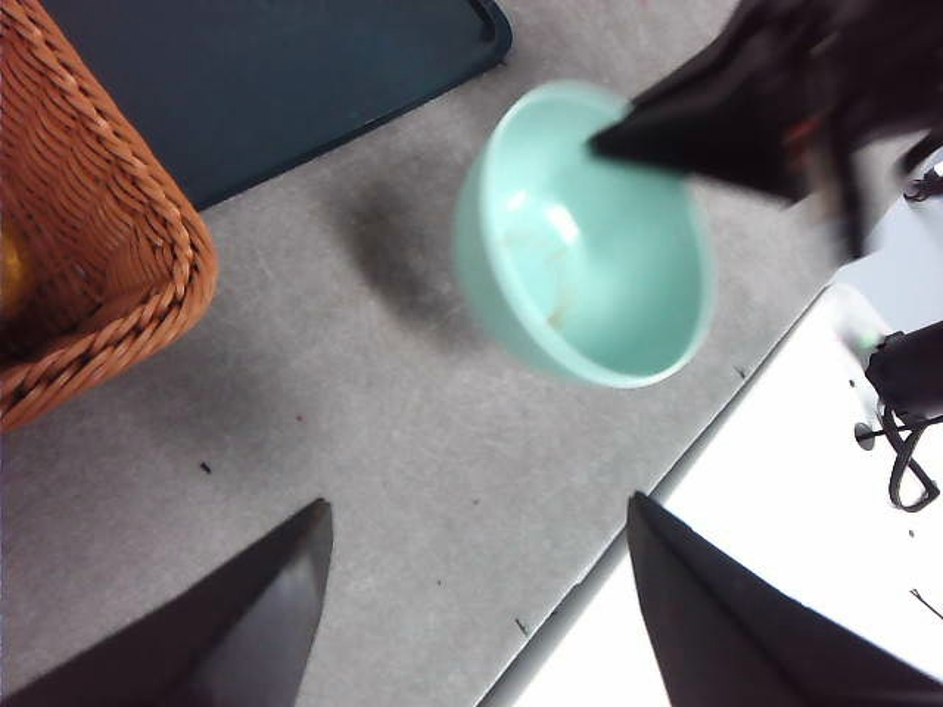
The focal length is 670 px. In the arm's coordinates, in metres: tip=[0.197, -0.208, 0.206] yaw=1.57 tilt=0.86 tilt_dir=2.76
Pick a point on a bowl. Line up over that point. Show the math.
Bowl: pixel (584, 271)
Where the gripper would land: (314, 596)
Gap right in the image ≈ 0.114 m
Gap up in the image ≈ 0.156 m
Image right, in the arm's axes = (cos(yaw), sin(yaw)) = (cos(1.57), sin(1.57)) = (0.001, 1.000)
Image up, in the arm's axes = (-sin(yaw), cos(yaw)) = (-1.000, 0.001)
Move = gap right * image right + gap up * image up = 0.114 * (0.001, 1.000) + 0.156 * (-1.000, 0.001) = (-0.156, 0.114) m
Goal = tip + move = (0.197, -0.208) + (-0.156, 0.114) = (0.041, -0.094) m
Distance to move = sqrt((-0.156)^2 + 0.114^2) = 0.193 m
Lined up already (within 0.02 m)? 0.193 >= 0.02, so no
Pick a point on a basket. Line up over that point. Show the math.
Basket: pixel (120, 246)
Where the gripper would land: (314, 596)
Gap right in the image ≈ -0.091 m
Gap up in the image ≈ 0.120 m
Image right, in the arm's axes = (cos(yaw), sin(yaw)) = (cos(1.57), sin(1.57)) = (0.001, 1.000)
Image up, in the arm's axes = (-sin(yaw), cos(yaw)) = (-1.000, 0.001)
Move = gap right * image right + gap up * image up = -0.091 * (0.001, 1.000) + 0.120 * (-1.000, 0.001) = (-0.120, -0.091) m
Goal = tip + move = (0.197, -0.208) + (-0.120, -0.091) = (0.077, -0.299) m
Distance to move = sqrt((-0.120)^2 + (-0.091)^2) = 0.151 m
Lined up already (within 0.02 m)? 0.151 >= 0.02, so no
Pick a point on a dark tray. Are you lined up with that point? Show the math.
Dark tray: pixel (237, 89)
Where the gripper would land: (314, 596)
Gap right in the image ≈ -0.062 m
Gap up in the image ≈ 0.234 m
Image right, in the arm's axes = (cos(yaw), sin(yaw)) = (cos(1.57), sin(1.57)) = (0.001, 1.000)
Image up, in the arm's axes = (-sin(yaw), cos(yaw)) = (-1.000, 0.001)
Move = gap right * image right + gap up * image up = -0.062 * (0.001, 1.000) + 0.234 * (-1.000, 0.001) = (-0.234, -0.062) m
Goal = tip + move = (0.197, -0.208) + (-0.234, -0.062) = (-0.037, -0.270) m
Distance to move = sqrt((-0.234)^2 + (-0.062)^2) = 0.242 m
Lined up (within 0.02 m)? 0.242 >= 0.02, so no
